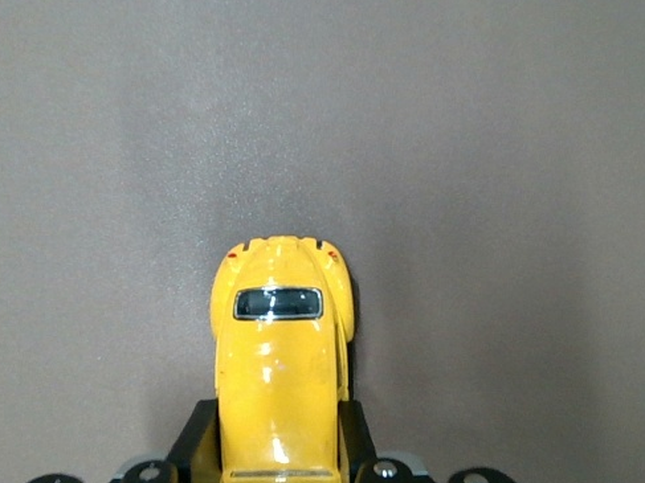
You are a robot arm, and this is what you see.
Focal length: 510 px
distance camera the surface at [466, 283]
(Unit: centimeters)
18.1

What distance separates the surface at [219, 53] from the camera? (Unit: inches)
7.2

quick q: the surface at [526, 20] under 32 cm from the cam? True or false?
True

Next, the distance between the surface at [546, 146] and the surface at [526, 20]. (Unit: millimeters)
46

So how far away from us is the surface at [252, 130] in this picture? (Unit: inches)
7.1

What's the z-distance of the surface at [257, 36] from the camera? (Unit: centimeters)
18.2

